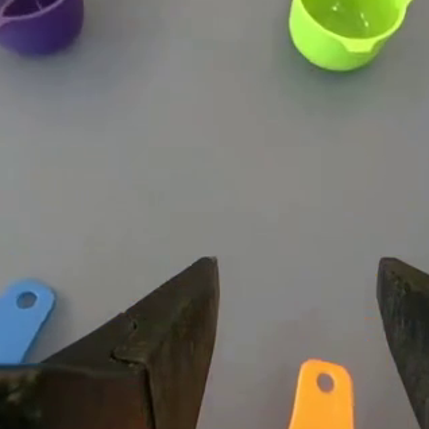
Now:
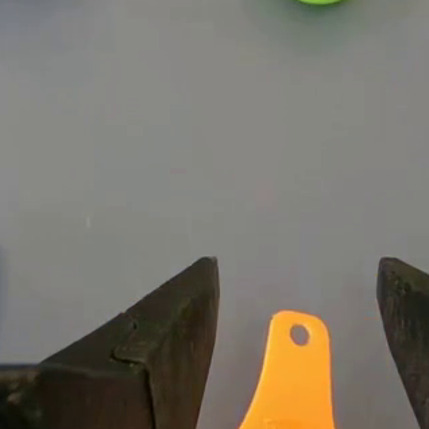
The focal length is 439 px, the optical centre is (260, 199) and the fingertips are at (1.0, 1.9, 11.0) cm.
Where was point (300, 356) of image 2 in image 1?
[325, 403]
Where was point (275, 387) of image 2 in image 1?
out of view
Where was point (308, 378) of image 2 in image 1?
[332, 423]
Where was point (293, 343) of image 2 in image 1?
[319, 390]
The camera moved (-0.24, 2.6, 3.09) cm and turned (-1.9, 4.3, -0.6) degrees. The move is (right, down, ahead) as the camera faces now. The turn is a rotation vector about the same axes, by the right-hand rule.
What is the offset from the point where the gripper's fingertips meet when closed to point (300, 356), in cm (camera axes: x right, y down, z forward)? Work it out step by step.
Same point in image 1: (325, 403)
Lens distortion: small
With the camera's turn undone = (325, 403) rotated by (1.9, -4.3, 0.6) degrees = (289, 385)
Disparity in y = 385 - 356 = 29 px
Pixels from centre = 385 - 199 = 186 px
Depth = (focal length * move down - pixels from centre * move ahead) / disparity = (439 * 2.6 - 186 * 3.09) / 29 = (1141.4 - 574.74) / 29 = 566.66 / 29 = 19.5 cm
Right of the camera = (x - centre x) * depth / focal length = (300 - 260) * 19.5 / 439 = 1.8 cm
Down from the camera = (y - centre y) * depth / focal length = (356 - 199) * 19.5 / 439 = 7.0 cm
Offset = (right, down, depth) - fingertips = (1.8, 7.0, 19.5) - (1.0, 1.9, 11.0) = (0.8, 5.1, 8.5) cm
Would closing now pinch that exact spot? no
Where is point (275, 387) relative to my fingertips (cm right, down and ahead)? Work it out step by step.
Same point in image 1: out of view, so can't triangulate
Depth ≈ 18.2 cm
Right of the camera = (x - centre x) * depth / focal length = (275 - 260) * 18.2 / 439 = 0.6 cm
Down from the camera = (y - centre y) * depth / focal length = (387 - 199) * 18.2 / 439 = 7.8 cm
Offset = (right, down, depth) - fingertips = (0.6, 7.8, 18.2) - (1.0, 1.9, 11.0) = (-0.4, 5.9, 7.2) cm
Would closing now pinch that exact spot? no
